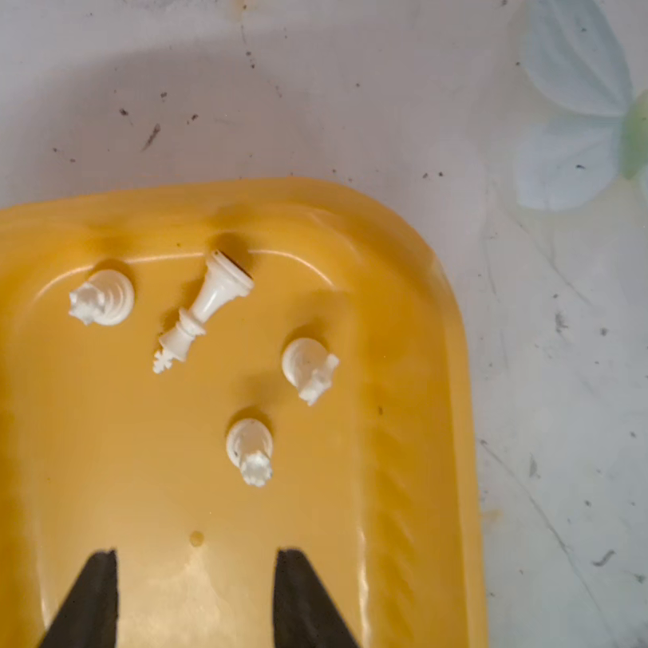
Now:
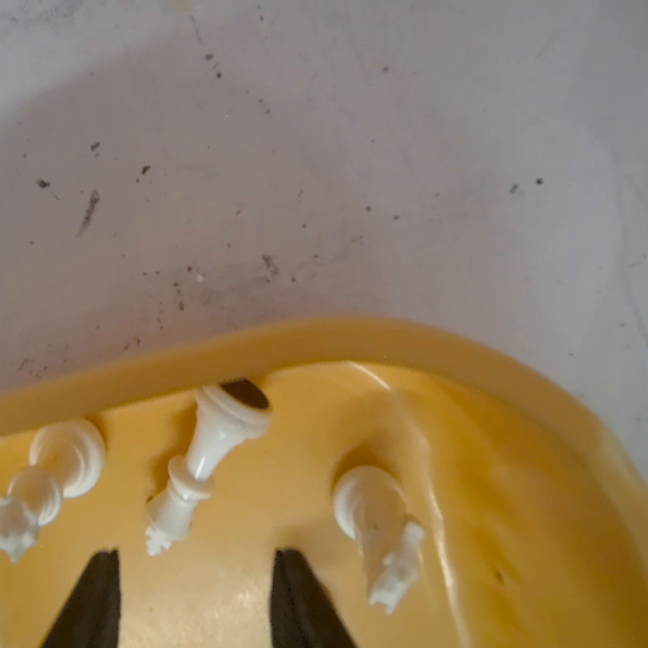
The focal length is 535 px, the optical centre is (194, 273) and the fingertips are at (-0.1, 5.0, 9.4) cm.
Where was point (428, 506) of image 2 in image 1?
[344, 363]
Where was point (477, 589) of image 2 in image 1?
[366, 428]
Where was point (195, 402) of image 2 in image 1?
[205, 266]
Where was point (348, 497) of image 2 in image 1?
[292, 352]
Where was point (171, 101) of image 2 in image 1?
[219, 76]
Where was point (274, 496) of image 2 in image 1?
[242, 354]
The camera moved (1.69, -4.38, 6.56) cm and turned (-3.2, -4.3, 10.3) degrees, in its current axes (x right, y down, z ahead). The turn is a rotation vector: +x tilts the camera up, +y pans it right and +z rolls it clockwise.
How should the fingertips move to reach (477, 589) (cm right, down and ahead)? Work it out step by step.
Match in image 1: (366, 428)
Lens distortion: small
Corrected for the turn = (366, 428) rotated by (3.2, 4.3, -10.3) degrees = (432, 363)
Shift in y = 363 - 589 = -226 px
Pixels from centre = 363 - 273 = 90 px
Depth = (focal length * move down - pixels from centre * move ahead) / shift = (535 * (-4.38) - 90 * 6.56) / (-226) = (-2343.3 - 590.4) / (-226) = -2933.7 / (-226) = 13.0 cm
Right of the camera: about 6.9 cm
Down from the camera: about 7.2 cm
Offset = (right, down, depth) - fingertips = (6.9, 7.2, 13.0) - (-0.1, 5.0, 9.4) = (7.0, 2.2, 3.6) cm
Between the fingers? no
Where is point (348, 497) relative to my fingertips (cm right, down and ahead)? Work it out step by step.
Match in image 1: (292, 352)
Lens distortion: small
Corrected for the turn = (292, 352) rotated by (3.2, 4.3, -10.3) degrees = (343, 300)
Shift in y = 300 - 497 = -197 px
Pixels from centre = 300 - 273 = 27 px
Depth = (focal length * move down - pixels from centre * move ahead) / shift = (535 * (-4.38) - 27 * 6.56) / (-197) = (-2343.3 - 177.12) / (-197) = -2520.42 / (-197) = 12.8 cm
Right of the camera: about 3.7 cm
Down from the camera: about 5.0 cm
Offset = (right, down, depth) - fingertips = (3.7, 5.0, 12.8) - (-0.1, 5.0, 9.4) = (3.8, 0.0, 3.4) cm
Between the fingers? no
